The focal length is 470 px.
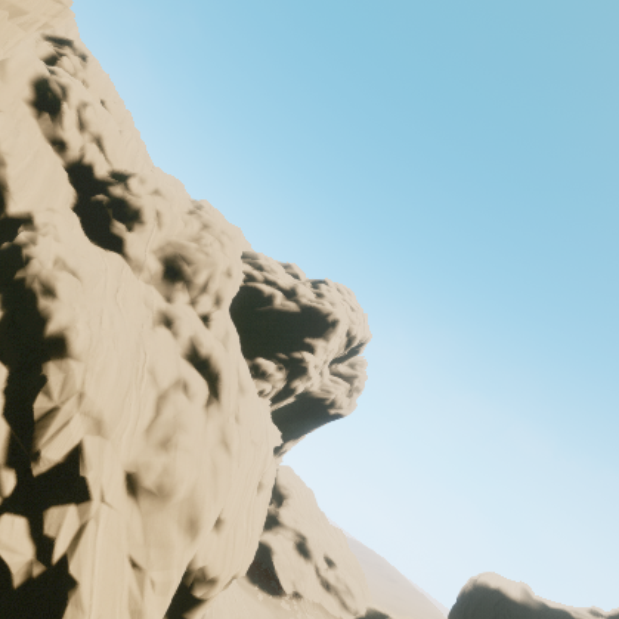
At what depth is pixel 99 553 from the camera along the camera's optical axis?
20588mm

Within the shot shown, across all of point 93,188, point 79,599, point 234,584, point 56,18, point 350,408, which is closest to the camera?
point 56,18

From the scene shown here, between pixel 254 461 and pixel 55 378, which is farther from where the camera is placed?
pixel 254 461

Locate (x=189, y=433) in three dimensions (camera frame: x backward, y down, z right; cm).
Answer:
(-2615, 625, -607)

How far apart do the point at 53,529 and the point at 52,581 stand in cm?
172

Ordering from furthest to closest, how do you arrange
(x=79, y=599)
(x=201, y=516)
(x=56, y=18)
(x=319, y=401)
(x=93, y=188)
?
1. (x=319, y=401)
2. (x=93, y=188)
3. (x=201, y=516)
4. (x=79, y=599)
5. (x=56, y=18)

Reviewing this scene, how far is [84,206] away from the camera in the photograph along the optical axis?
3231 cm

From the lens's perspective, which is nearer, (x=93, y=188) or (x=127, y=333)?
(x=127, y=333)

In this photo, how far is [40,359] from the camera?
72.9ft

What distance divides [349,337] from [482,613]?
49484 mm

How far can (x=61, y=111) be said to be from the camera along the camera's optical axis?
33.0 meters

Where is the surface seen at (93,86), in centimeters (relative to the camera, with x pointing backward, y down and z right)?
(-4283, -2048, -1941)

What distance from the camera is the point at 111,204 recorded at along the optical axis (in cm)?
3290

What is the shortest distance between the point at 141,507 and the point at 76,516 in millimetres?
2895

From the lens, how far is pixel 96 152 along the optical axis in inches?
1362

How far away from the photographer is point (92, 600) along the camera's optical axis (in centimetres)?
1946

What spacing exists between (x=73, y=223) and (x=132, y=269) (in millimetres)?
4348

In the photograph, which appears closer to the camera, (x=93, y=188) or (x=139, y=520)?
(x=139, y=520)

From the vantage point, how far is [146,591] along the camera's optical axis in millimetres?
21244

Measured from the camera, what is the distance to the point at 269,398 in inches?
1864

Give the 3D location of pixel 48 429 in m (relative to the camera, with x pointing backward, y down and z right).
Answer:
(-21.01, 4.70, -10.55)

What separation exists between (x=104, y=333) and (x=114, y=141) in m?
18.4

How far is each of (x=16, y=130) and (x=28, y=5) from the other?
16535 mm
